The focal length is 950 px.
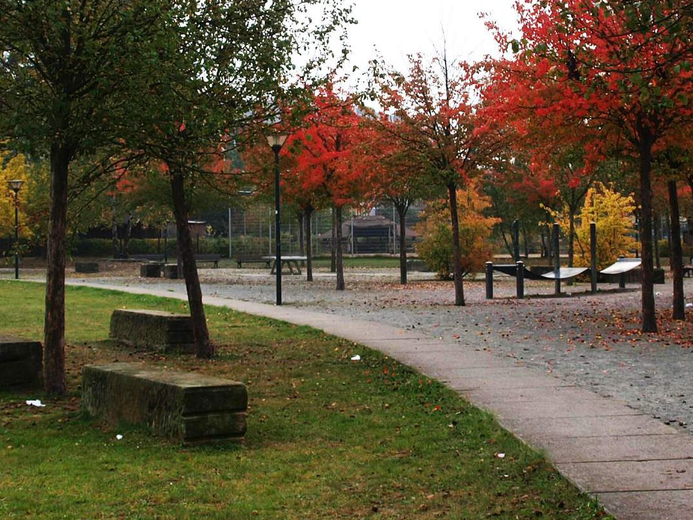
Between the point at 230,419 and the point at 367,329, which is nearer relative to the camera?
the point at 230,419

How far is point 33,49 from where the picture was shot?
29.5 ft

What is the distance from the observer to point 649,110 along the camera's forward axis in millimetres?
12589

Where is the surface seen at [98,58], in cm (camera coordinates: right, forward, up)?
(-232, 884, 188)

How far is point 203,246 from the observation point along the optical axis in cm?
6787

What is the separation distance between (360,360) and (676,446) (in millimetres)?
5569

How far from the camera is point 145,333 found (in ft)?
45.3

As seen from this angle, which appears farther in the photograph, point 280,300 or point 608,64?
point 280,300

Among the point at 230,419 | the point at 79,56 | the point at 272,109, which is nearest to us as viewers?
the point at 230,419

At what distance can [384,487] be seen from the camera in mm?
6073

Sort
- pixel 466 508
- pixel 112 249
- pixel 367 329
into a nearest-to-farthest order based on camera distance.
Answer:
pixel 466 508 → pixel 367 329 → pixel 112 249

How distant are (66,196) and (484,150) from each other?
1479cm

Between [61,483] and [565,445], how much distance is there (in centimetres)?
352

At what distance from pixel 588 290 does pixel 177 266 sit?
50.9 feet

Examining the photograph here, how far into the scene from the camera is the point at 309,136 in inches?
773

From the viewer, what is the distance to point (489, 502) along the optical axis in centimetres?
568

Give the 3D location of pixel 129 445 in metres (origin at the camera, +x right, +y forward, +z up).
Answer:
(-1.68, 7.34, -1.44)

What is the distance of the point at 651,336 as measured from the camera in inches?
588

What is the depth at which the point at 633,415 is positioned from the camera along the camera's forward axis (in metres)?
8.06

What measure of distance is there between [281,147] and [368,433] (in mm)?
14863

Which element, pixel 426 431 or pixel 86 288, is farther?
pixel 86 288

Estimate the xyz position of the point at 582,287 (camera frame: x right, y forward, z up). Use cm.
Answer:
(755, 3058, -88)

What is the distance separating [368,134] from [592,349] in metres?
11.8
